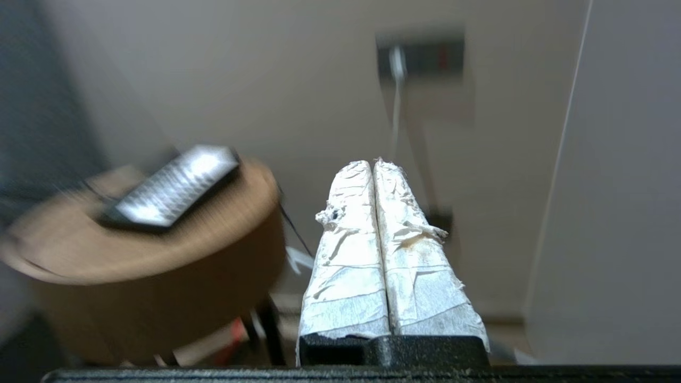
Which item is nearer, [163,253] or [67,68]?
[163,253]

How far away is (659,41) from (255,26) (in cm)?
66.6

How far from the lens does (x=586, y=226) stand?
0.637 m

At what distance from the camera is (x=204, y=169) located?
0.584 metres

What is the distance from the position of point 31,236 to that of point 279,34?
553 millimetres

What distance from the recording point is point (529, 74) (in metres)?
0.674

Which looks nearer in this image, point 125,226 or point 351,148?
point 125,226

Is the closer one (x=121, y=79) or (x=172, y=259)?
(x=172, y=259)

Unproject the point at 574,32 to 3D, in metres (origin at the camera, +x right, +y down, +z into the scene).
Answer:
(0.438, -0.306, 0.632)

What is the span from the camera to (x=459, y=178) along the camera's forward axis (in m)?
0.808

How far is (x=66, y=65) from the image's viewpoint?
77.5cm

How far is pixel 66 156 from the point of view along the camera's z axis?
775 millimetres

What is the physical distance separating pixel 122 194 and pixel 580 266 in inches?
33.01

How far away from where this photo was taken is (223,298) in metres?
0.503

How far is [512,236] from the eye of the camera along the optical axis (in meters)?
0.868

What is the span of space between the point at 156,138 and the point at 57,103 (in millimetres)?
206

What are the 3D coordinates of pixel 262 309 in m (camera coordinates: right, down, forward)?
(-0.132, 0.193, 0.577)

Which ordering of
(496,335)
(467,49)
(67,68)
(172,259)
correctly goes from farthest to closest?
(496,335) → (67,68) → (467,49) → (172,259)

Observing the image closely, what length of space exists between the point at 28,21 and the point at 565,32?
3.496 ft

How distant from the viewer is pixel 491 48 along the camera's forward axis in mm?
664

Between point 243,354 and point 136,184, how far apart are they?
673 millimetres

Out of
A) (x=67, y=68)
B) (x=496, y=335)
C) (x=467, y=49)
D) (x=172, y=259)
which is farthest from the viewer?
(x=496, y=335)

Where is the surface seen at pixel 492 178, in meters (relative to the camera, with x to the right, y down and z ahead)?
(0.353, -0.038, 0.795)
